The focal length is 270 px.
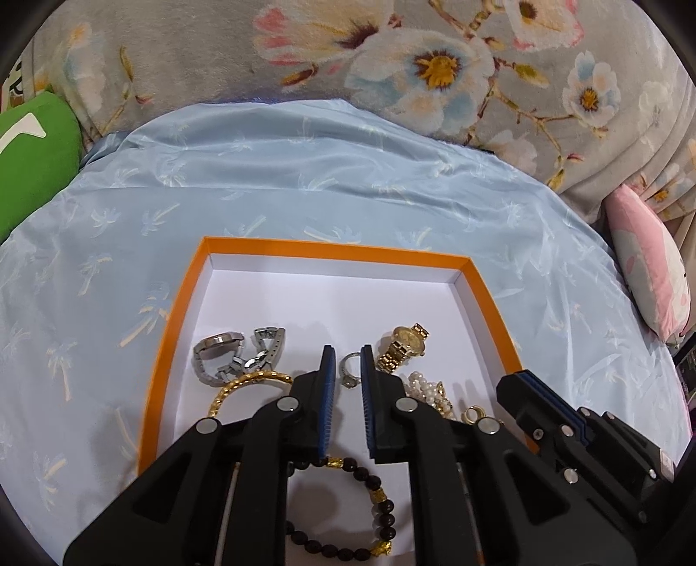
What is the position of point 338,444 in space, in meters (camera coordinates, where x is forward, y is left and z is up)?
(0.123, 0.005, -0.085)

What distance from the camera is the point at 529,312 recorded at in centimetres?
21.1

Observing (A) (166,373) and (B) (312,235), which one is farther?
(B) (312,235)

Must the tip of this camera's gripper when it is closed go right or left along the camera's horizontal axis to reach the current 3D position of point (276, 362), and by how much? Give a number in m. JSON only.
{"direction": "left", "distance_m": 0.041}

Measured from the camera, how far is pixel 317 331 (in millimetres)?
170

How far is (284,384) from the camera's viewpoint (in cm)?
14.2

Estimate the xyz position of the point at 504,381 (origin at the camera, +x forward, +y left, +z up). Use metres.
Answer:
(0.116, -0.082, -0.051)

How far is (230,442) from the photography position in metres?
0.06

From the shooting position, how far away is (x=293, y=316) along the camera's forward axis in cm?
17.4

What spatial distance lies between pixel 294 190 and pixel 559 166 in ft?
1.70

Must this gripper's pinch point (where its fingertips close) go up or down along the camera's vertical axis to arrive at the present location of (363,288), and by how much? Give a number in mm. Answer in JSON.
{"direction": "up", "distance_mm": 31}

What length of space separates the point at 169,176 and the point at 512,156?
1.850 ft

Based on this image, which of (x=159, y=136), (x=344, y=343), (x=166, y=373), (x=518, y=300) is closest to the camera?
(x=166, y=373)

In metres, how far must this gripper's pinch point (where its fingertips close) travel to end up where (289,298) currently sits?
0.07

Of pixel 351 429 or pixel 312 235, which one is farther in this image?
pixel 312 235

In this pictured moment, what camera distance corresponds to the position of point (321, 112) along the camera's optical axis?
27.8cm

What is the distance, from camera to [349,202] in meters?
0.27

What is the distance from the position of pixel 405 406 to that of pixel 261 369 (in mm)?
86

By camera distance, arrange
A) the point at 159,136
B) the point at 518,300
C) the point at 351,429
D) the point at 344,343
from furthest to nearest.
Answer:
1. the point at 159,136
2. the point at 518,300
3. the point at 344,343
4. the point at 351,429

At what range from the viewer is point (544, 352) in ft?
0.60

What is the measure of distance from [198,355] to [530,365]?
236 millimetres

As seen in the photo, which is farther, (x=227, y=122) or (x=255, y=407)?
(x=227, y=122)

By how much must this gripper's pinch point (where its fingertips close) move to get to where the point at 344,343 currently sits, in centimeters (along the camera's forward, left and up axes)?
(3.7, 0.2, -0.3)

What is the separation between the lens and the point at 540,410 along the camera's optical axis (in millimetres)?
89

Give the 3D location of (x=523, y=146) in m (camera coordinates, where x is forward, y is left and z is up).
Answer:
(0.373, -0.330, 0.255)

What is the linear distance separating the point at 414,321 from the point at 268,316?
0.10 metres

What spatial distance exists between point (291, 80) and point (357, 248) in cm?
29.9
